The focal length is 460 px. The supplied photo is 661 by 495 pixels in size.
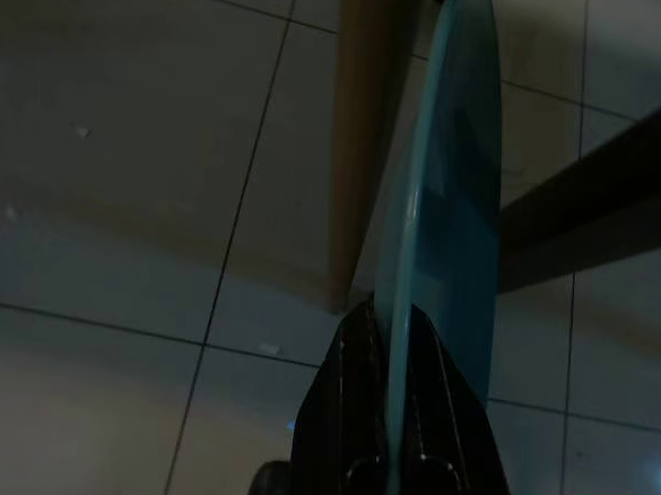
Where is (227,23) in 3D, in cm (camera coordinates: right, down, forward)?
(-18.2, -39.7, 80.8)

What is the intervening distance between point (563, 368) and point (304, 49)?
27.72 inches

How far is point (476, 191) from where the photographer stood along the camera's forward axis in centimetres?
17.8

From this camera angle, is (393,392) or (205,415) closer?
(393,392)

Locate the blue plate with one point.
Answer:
(448, 211)

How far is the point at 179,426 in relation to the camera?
0.628 meters

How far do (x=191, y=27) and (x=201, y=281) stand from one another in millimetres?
465

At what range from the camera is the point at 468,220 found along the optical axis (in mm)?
176

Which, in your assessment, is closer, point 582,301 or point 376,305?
point 376,305

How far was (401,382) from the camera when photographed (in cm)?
7.3

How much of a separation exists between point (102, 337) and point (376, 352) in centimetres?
65.7

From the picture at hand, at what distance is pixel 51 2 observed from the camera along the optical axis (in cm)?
87.4

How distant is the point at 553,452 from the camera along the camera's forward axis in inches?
27.50

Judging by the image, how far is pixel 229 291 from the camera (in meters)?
0.681

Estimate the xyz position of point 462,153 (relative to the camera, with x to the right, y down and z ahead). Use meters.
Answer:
(0.048, -0.034, 0.162)

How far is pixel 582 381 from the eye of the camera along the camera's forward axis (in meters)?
0.739

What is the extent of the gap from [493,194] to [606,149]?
0.084m

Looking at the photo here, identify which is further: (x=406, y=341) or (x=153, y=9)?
(x=153, y=9)
